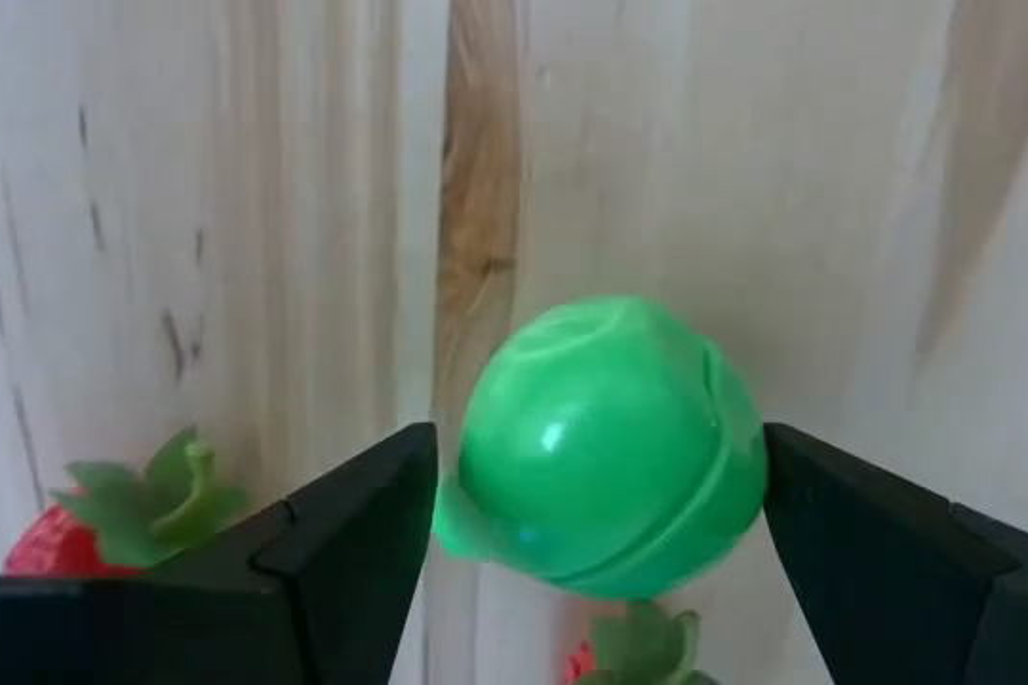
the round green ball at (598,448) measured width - 4.9 centimetres.
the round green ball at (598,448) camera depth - 8.8 centimetres.
